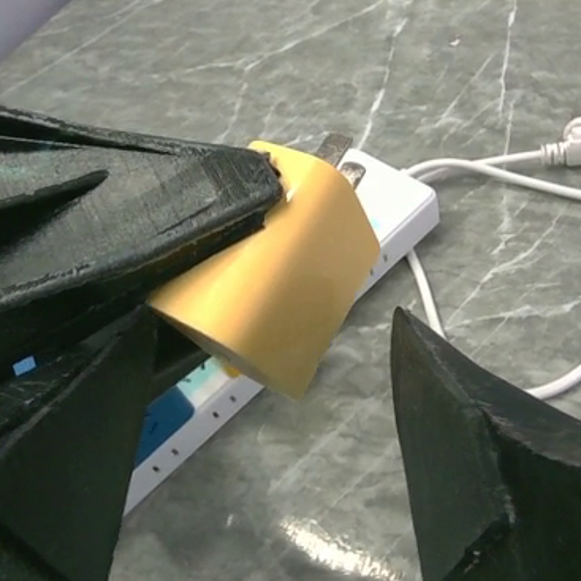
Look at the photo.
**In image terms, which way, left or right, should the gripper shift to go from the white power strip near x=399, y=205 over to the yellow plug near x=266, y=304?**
left

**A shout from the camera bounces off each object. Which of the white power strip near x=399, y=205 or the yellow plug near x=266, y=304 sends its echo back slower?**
the white power strip

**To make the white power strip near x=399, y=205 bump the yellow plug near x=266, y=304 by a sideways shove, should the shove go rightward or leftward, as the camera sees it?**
leftward

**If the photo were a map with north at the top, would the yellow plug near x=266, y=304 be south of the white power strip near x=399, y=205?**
yes

